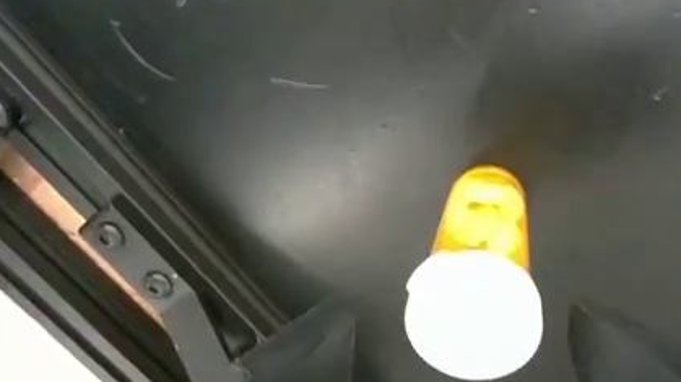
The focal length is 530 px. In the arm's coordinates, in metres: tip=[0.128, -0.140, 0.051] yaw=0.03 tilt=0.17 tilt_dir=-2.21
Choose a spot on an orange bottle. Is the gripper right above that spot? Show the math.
Orange bottle: at (480, 272)
Going straight down, the gripper lands at: (464, 317)
Gap right in the image: about 0.002 m
Gap up in the image: about 0.010 m
Image right, in the arm's axes = (cos(yaw), sin(yaw)) = (cos(0.03), sin(0.03)) = (1.000, 0.030)
Image up, in the arm's axes = (-sin(yaw), cos(yaw)) = (-0.030, 1.000)
Move = gap right * image right + gap up * image up = 0.002 * (1.000, 0.030) + 0.010 * (-0.030, 1.000) = (0.002, 0.010) m
Goal = tip + move = (0.128, -0.140) + (0.002, 0.010) = (0.130, -0.130) m
Length of the move = sqrt(0.002^2 + 0.010^2) = 0.010 m
Lined up (within 0.02 m)? 0.010 < 0.02, so yes
